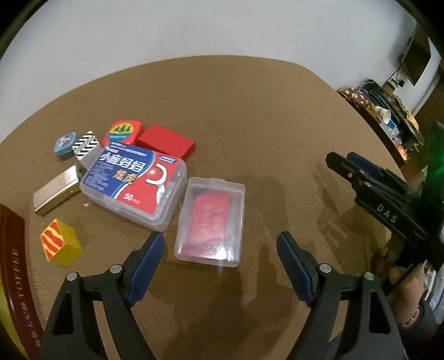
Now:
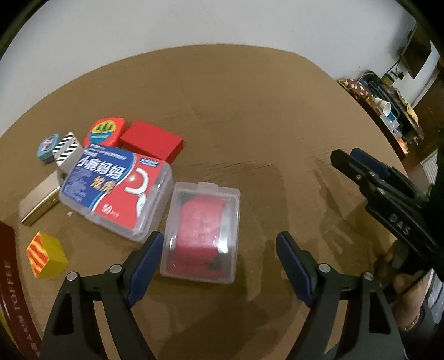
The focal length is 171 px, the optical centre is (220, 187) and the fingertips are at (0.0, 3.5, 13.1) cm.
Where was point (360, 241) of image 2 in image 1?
[356, 237]
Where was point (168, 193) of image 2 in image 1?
[182, 187]
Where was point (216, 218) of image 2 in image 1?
[225, 209]
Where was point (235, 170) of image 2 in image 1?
[240, 173]
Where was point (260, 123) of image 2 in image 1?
[263, 132]
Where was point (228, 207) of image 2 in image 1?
[235, 202]
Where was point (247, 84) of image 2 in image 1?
[251, 95]
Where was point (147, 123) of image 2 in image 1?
[162, 127]
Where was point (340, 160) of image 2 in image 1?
[334, 161]
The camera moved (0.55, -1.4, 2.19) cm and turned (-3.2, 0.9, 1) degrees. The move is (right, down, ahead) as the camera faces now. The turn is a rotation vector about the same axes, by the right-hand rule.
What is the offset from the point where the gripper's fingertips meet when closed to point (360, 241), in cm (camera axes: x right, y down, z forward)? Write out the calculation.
Same point in image 1: (356, 237)
Lens distortion: too large to triangulate
Estimated depth ~ 16.6 cm
Right of the camera ~ 19.1 cm
Down from the camera ~ 7.3 cm
From the fingertips = (right, down, depth) - fingertips = (19.1, 7.3, 16.6) - (0.0, 3.5, 13.1) = (19.1, 3.8, 3.5) cm
Would closing now pinch that exact spot? no
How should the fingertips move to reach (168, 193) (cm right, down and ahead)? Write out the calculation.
Same point in image 1: (182, 187)
Lens distortion: small
Without the rotation = (182, 187) rotated by (3.2, -0.9, -1) degrees = (179, 178)
Parallax in y = 178 - 193 = -15 px
Pixels from centre = 178 - 187 = -9 px
Depth = (focal length * move down - pixels from centre * move ahead) / parallax = (171 * (-1.4) - (-9) * 2.19) / (-15) = (-239.4 - (-19.71)) / (-15) = -219.69 / (-15) = 14.6 cm
Right of the camera = (x - centre x) * depth / focal length = (168 - 220) * 14.6 / 171 = -4.4 cm
Down from the camera = (y - centre y) * depth / focal length = (193 - 187) * 14.6 / 171 = 0.5 cm
From the fingertips = (right, down, depth) - fingertips = (-4.4, 0.5, 14.6) - (0.0, 3.5, 13.1) = (-4.4, -3.0, 1.5) cm
Would closing now pinch that exact spot? no
